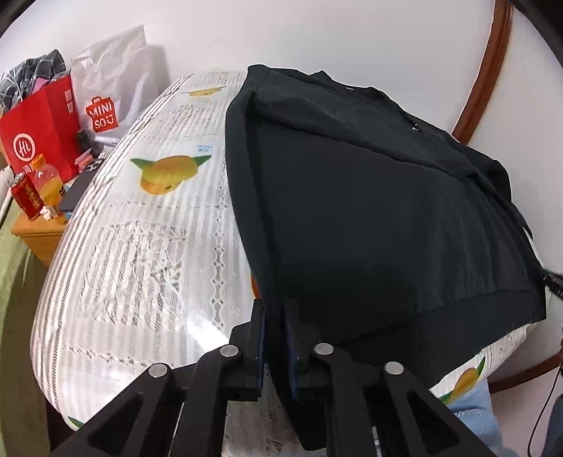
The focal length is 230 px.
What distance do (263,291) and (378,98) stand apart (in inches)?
23.48

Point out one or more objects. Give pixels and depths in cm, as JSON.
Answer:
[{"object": "fruit-print tablecloth", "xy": [145, 257], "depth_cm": 13.3}]

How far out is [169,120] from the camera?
265 millimetres

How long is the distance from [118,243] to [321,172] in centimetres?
18.2

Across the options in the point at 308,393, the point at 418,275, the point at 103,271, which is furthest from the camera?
the point at 418,275

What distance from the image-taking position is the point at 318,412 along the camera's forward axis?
0.290ft

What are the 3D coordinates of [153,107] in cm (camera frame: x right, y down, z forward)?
(-20.8, -20.8, 30.0)

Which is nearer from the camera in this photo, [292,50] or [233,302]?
[233,302]

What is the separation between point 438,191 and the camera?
0.226 m

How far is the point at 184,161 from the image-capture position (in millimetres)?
207

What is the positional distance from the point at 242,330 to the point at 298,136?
22.4cm

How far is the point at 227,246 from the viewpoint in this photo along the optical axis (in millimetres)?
152

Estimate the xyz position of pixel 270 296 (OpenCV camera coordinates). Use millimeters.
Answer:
(-5, 35, 114)

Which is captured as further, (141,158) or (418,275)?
(141,158)

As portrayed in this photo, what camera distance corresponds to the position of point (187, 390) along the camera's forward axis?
5.5 centimetres

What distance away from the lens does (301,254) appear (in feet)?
0.487

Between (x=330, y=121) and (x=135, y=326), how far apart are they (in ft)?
0.991

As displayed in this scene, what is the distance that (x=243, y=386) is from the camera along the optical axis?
0.195 ft
